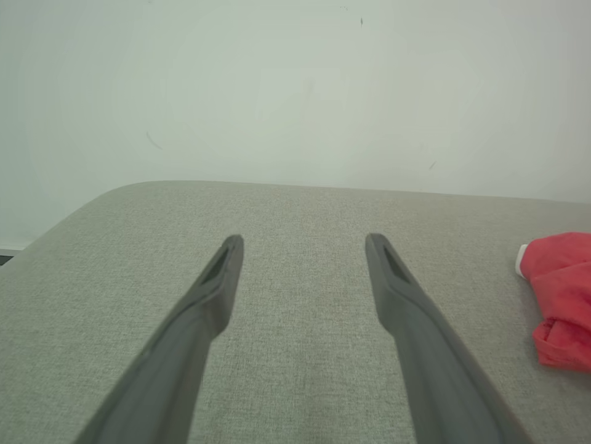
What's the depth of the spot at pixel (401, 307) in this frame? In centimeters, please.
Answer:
8.1 cm
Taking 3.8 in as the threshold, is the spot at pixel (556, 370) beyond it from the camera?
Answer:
yes
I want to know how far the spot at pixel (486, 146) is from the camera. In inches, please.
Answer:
23.7 in
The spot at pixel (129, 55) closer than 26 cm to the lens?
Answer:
no
